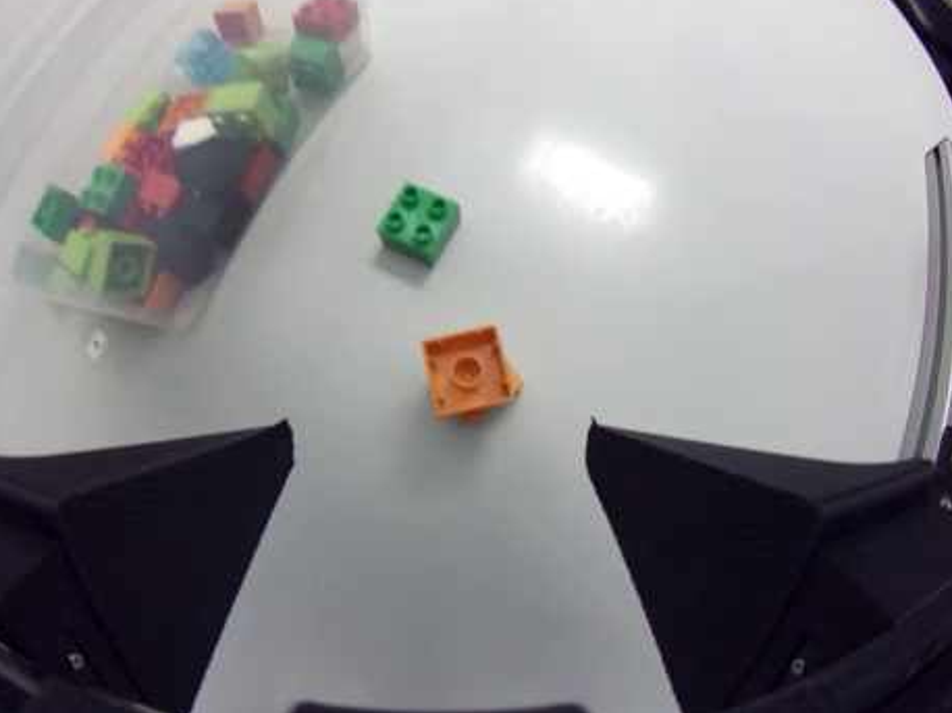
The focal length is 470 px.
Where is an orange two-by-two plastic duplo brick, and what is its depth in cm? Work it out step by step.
Position in the image: (472, 377)
Opposite edges: (428, 385), (509, 365)
Apparent size = √((509 - 428)² + (385 - 365)²) = 83 px
Actual size ≈ 3.3 cm
Depth = focal length × actual size / apparent size = 470 × 3.3 / 83 = 18.7 cm
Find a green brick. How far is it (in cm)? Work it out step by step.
Position in the image: (422, 217)
Opposite edges: (388, 209), (449, 236)
Apparent size = √((449 - 388)² + (236 - 209)²) = 67 px
Actual size ≈ 3.3 cm
Depth = focal length × actual size / apparent size = 470 × 3.3 / 67 = 23.1 cm
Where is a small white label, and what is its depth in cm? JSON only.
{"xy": [94, 348], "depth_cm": 25.3}
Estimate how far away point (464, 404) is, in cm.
18.6
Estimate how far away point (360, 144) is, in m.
0.270
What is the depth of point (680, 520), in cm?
6.4
